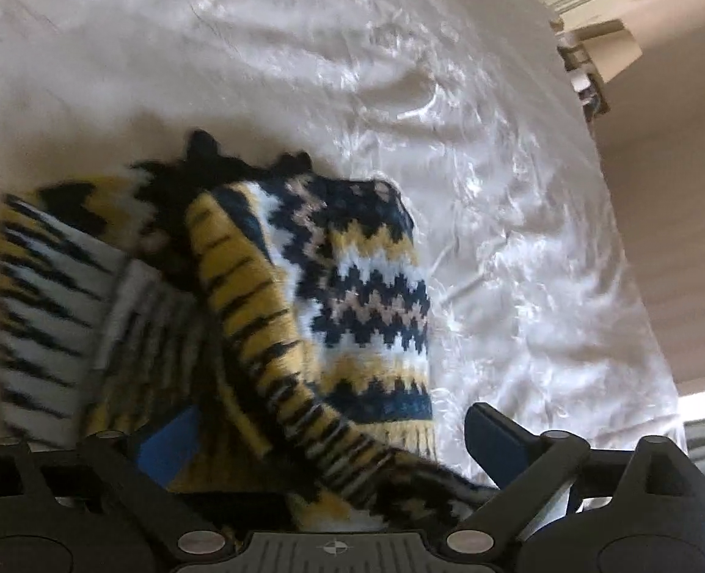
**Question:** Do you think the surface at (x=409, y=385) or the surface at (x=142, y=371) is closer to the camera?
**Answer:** The surface at (x=142, y=371)

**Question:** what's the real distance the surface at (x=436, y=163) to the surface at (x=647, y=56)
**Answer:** Approx. 74.0in

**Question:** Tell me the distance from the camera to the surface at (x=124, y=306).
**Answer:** Approx. 6.5in

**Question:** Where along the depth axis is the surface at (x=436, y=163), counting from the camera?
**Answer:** Approx. 16.8in

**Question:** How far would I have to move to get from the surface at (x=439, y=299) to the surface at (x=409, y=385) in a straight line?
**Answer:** Approx. 5.4in

